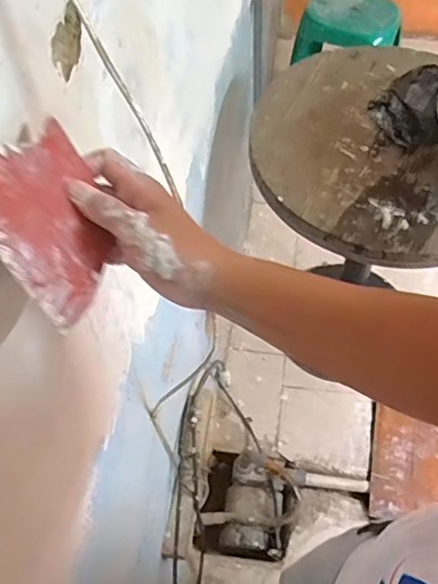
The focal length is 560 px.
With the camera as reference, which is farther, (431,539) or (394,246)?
(394,246)

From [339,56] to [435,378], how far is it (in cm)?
107.2

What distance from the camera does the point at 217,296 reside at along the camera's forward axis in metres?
0.431

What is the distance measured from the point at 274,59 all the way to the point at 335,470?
1.871 m

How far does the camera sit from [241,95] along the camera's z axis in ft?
5.514

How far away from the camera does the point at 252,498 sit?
1.458 meters

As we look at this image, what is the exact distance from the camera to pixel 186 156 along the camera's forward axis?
102.7cm

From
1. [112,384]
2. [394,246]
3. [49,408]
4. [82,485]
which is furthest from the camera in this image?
[394,246]

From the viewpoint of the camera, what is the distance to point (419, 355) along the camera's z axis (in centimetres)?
42.4

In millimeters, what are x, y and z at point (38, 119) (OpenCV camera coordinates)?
(-132, -127, 435)

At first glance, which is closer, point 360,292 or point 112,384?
point 360,292

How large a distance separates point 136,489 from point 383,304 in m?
0.560

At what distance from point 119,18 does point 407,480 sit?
53.11 inches

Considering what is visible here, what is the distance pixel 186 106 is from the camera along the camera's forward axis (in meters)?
0.944

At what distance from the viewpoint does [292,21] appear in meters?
2.661

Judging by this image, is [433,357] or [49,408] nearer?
[433,357]

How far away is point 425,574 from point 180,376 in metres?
0.726

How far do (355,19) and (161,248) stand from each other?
5.922 feet

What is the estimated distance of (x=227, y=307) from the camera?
0.437m

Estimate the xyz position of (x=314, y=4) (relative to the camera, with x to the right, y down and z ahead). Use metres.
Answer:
(0.331, -0.983, 1.945)

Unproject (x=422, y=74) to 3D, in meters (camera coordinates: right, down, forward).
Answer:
(0.403, -0.431, 1.099)

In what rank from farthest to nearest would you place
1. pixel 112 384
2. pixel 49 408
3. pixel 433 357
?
pixel 112 384 > pixel 49 408 > pixel 433 357

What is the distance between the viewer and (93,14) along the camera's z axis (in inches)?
20.65
